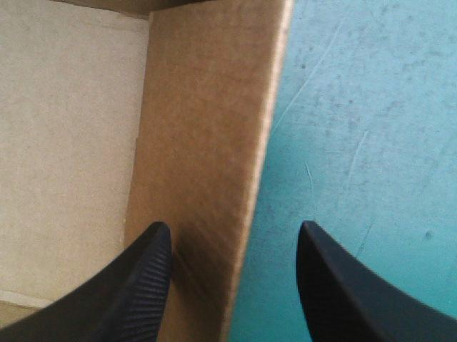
- How should the jaws travel relative to themselves to get to the teal-green cover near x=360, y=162? Roughly is fine.
- 7cm to the right, 0cm up and 8cm forward to get there.
